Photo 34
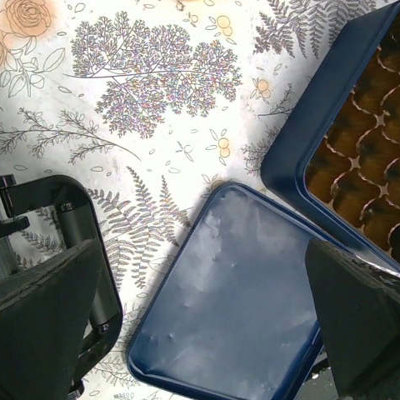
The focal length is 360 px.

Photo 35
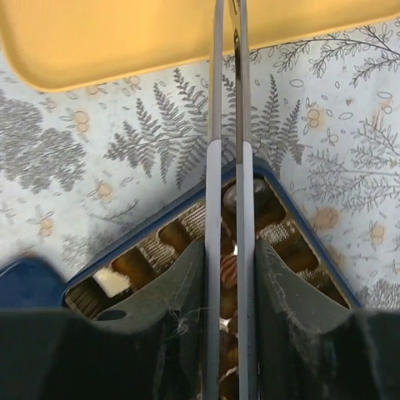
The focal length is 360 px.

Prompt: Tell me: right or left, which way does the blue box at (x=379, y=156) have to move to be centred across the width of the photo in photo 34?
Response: Left.

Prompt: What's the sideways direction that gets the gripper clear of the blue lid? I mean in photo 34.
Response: Left.

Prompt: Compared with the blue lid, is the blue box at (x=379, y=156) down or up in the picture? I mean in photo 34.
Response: Up.

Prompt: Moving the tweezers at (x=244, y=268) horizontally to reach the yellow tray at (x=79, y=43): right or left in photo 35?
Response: Left.

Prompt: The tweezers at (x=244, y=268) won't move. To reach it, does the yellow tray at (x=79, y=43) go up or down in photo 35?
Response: Down.

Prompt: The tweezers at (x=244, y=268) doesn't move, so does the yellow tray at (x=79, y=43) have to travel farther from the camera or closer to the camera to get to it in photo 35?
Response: Closer.

